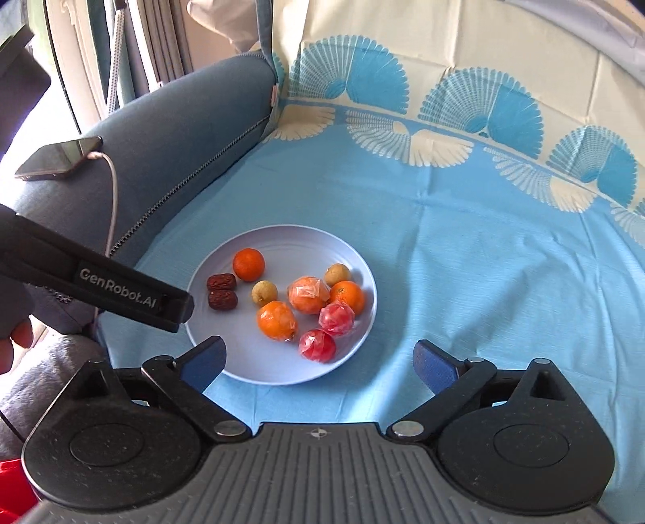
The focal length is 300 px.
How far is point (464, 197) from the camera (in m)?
0.424
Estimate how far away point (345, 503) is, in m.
0.038
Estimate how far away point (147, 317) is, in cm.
12.3
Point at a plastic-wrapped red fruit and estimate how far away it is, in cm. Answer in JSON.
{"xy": [317, 346], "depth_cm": 25.9}
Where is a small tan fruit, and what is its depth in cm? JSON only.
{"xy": [265, 292], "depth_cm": 29.9}
